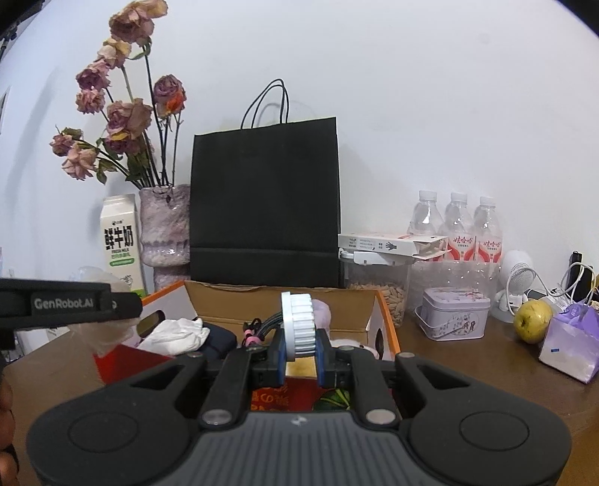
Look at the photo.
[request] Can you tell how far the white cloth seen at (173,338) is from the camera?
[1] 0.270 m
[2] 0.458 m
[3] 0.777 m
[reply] 1
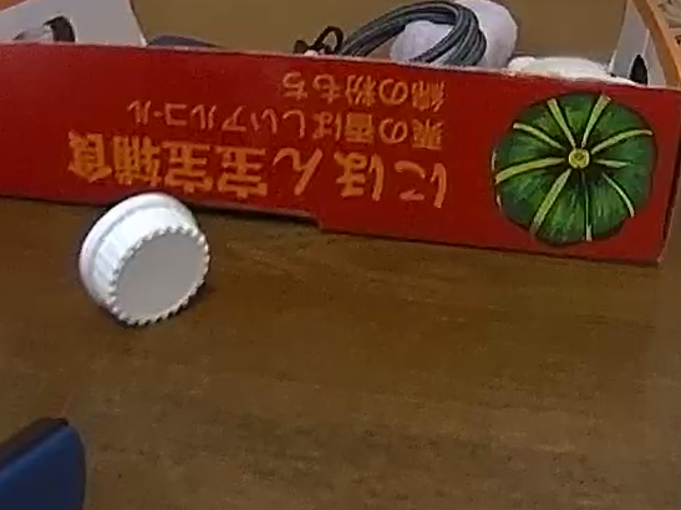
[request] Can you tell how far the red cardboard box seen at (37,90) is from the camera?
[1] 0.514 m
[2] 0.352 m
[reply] 2
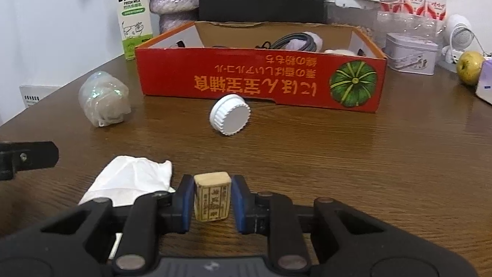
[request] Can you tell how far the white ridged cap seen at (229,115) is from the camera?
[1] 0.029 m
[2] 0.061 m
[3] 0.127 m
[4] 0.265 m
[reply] 4
